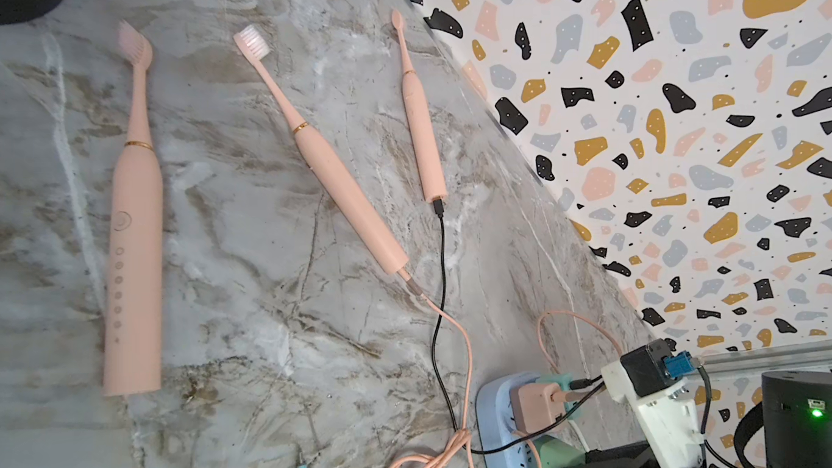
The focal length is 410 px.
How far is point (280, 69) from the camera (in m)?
0.35
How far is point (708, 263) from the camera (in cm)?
71.1
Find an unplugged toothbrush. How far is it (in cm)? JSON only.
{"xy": [136, 216], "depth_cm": 22.9}
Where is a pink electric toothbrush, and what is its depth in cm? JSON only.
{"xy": [319, 153], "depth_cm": 33.4}
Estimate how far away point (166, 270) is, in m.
0.25
